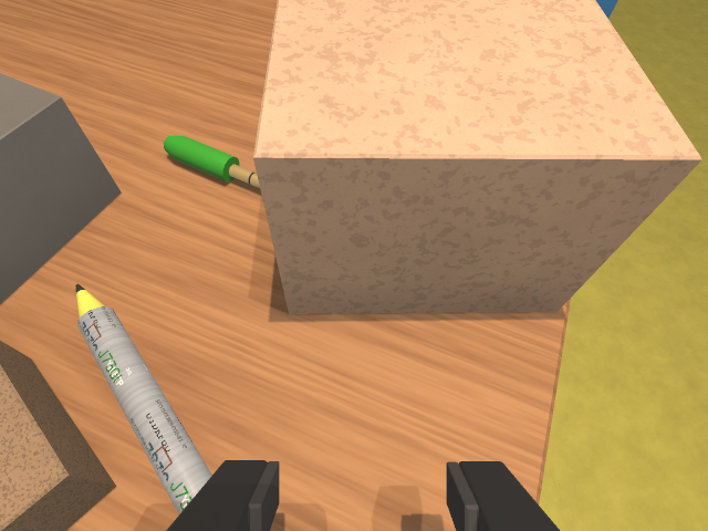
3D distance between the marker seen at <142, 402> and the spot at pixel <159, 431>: 0.013 m
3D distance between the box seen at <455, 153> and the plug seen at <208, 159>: 0.143 m
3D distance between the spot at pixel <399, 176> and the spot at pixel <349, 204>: 0.017 m
